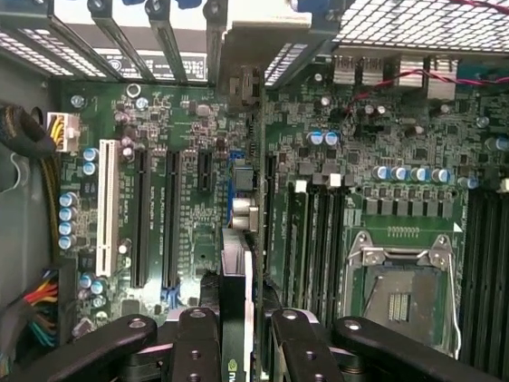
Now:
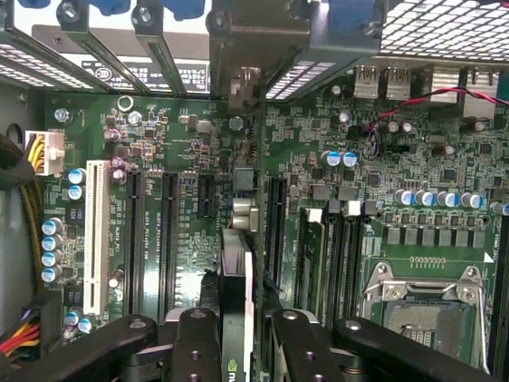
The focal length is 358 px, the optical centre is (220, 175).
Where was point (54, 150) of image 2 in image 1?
[72, 129]
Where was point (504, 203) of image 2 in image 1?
[469, 178]
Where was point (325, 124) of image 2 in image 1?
[310, 108]
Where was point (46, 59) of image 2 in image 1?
[73, 45]
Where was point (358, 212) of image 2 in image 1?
[338, 184]
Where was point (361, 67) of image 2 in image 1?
[340, 57]
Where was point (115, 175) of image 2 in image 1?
[125, 152]
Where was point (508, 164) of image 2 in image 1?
[473, 143]
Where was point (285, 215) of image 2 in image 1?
[275, 189]
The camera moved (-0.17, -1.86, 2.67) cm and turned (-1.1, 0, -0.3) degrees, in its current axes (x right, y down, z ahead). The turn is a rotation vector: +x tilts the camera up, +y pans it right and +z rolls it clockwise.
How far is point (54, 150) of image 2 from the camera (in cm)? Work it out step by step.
In image 1: (72, 129)
Lens distortion: small
Without the rotation = (72, 129) rotated by (1.1, 0, 0.3) degrees = (72, 121)
Parallax in y = 121 - 150 = -29 px
Pixels from centre = 121 - 175 = -54 px
Depth = (focal length × move down - pixels from centre × move ahead) / parallax = (358 × (-1.86) - (-54) × 2.67) / (-29) = (-665.88 - (-144.18)) / (-29) = -521.7 / (-29) = 18.0 cm
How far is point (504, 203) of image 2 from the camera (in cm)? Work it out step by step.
In image 1: (469, 178)
Lens distortion: small
Without the rotation = (469, 178) rotated by (1.1, 0, 0.3) degrees = (469, 172)
Parallax in x = 469 - 504 = -35 px
Pixels from centre = 469 - 220 = 249 px
Depth = (focal length × move right - pixels from centre × move ahead) / parallax = (358 × (-0.17) - 249 × 2.67) / (-35) = (-60.86 - 664.83) / (-35) = -725.69 / (-35) = 20.7 cm
